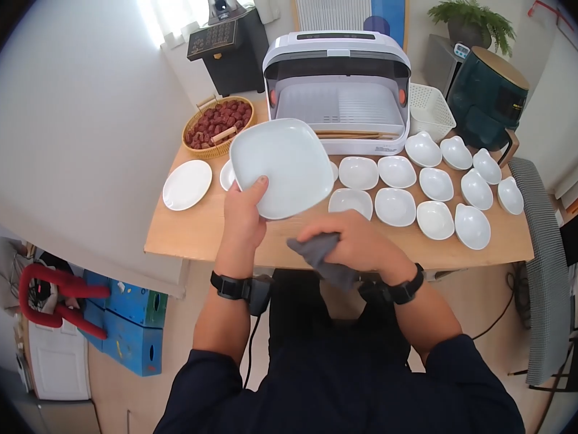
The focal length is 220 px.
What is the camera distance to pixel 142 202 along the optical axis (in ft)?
4.23

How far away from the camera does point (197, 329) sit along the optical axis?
1.085 ft

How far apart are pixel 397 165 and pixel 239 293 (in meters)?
0.47

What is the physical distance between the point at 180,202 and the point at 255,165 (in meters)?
0.33

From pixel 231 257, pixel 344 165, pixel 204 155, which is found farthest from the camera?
pixel 204 155

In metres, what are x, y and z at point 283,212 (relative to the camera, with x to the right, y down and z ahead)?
(-0.009, -0.007, 0.373)

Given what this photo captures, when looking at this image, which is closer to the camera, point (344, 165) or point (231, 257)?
point (231, 257)

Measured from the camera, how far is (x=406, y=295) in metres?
0.28

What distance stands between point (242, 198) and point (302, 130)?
0.550 ft

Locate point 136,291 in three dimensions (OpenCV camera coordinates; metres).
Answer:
(-0.965, 0.464, 1.095)

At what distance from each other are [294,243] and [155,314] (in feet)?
4.25

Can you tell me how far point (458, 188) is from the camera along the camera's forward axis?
445 mm

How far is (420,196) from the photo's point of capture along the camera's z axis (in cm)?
47.1

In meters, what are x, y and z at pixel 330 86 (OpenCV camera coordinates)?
(0.138, -0.445, 0.651)

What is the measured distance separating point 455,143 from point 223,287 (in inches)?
26.87

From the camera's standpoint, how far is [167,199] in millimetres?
580

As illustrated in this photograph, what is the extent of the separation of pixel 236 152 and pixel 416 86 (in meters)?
0.62

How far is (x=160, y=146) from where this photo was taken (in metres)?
1.26

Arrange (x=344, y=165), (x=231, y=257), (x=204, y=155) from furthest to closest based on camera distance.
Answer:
(x=204, y=155) > (x=344, y=165) > (x=231, y=257)

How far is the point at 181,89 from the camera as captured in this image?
115.8 cm

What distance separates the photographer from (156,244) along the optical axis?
556 mm
